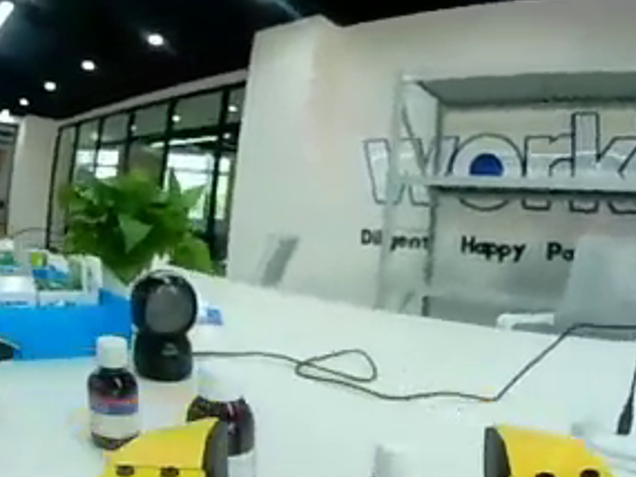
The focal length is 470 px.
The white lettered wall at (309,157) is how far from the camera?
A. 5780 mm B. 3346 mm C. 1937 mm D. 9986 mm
B
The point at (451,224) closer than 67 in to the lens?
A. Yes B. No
B
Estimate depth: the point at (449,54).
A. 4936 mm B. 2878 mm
B
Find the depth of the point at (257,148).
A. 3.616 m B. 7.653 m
A
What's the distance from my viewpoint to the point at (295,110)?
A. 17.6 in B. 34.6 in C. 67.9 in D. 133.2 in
D
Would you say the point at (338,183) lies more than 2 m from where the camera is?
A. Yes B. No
A
